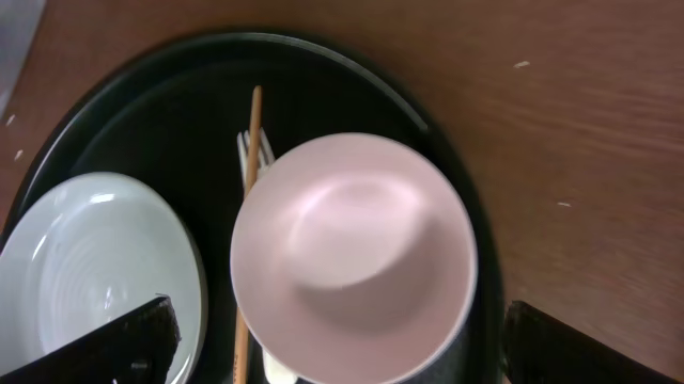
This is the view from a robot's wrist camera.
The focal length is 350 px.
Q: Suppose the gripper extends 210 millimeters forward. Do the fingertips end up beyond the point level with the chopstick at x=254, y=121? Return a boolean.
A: true
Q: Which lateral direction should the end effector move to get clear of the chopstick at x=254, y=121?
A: right
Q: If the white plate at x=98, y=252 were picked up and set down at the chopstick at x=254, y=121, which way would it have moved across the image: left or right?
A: right
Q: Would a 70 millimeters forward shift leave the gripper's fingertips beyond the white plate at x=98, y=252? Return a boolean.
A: false
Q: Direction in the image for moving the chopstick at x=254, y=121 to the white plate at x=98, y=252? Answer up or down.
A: down
